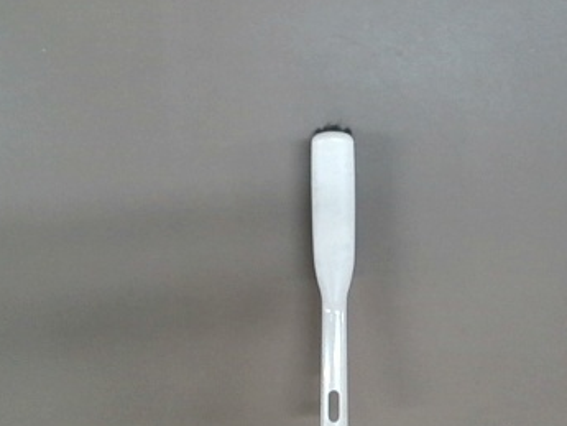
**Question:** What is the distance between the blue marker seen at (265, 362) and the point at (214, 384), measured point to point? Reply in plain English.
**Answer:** I can't find the blue marker in this picture.

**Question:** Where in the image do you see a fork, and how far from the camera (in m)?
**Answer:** No fork in view, so I can't say.

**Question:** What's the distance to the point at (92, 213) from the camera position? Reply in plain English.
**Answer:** 0.639 meters or so.

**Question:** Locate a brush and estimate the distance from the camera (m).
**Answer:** (332, 283), 0.583 meters

